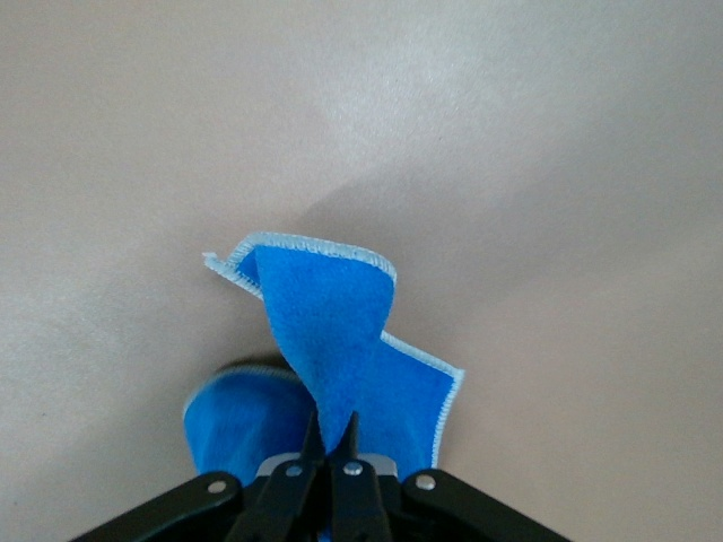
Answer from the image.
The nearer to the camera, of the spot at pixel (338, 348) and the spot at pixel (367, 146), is the spot at pixel (338, 348).
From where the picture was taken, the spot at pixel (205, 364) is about 24 cm away.
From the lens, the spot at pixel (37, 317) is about 23 cm away.
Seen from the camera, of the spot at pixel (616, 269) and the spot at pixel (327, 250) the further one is the spot at pixel (616, 269).
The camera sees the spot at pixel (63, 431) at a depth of 24 cm.
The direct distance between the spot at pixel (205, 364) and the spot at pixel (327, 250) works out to 12 cm.
